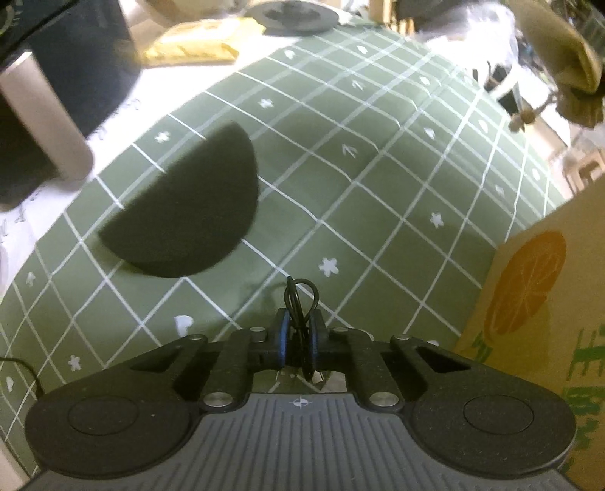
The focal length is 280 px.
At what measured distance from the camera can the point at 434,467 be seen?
0.120 feet

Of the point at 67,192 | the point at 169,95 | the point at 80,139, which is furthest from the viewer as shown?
the point at 169,95

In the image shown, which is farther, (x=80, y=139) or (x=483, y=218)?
(x=483, y=218)

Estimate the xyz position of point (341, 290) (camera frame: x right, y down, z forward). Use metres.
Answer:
(0.029, 0.027, 0.195)

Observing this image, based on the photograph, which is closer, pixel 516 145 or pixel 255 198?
pixel 255 198

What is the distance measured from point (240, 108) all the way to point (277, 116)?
39 millimetres

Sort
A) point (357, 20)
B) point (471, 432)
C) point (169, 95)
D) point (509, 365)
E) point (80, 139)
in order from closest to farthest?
1. point (471, 432)
2. point (509, 365)
3. point (80, 139)
4. point (169, 95)
5. point (357, 20)

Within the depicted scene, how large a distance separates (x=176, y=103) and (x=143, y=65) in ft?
0.38

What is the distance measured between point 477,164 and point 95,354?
401 mm

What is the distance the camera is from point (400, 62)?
12.19 inches

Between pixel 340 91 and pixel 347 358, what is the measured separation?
0.28 metres

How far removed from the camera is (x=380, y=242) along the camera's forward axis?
0.21 m

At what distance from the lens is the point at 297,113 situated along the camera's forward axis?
0.824 ft

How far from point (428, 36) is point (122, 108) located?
0.63 metres

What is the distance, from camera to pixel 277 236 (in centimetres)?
20.5

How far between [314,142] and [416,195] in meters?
0.10

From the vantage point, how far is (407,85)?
28.8 cm

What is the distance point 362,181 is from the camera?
0.23 metres

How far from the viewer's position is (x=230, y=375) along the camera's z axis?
0.07 meters

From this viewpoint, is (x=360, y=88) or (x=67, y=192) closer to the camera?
(x=67, y=192)

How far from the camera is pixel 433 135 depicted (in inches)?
10.23

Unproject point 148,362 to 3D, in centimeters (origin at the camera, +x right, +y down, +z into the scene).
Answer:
(-4.5, 3.3, 7.0)

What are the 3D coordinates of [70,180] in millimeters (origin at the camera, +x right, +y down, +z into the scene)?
(-234, -73, 209)
